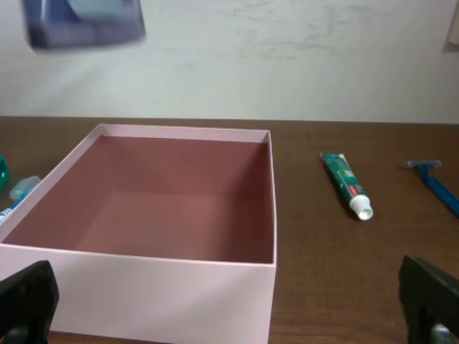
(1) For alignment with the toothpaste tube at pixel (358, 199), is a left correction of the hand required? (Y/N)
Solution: N.
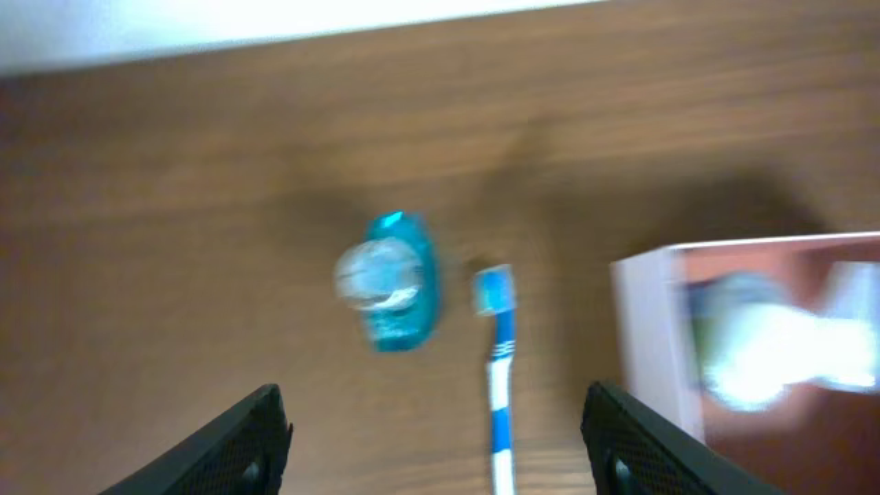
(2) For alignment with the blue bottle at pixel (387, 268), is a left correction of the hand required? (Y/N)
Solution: Y.
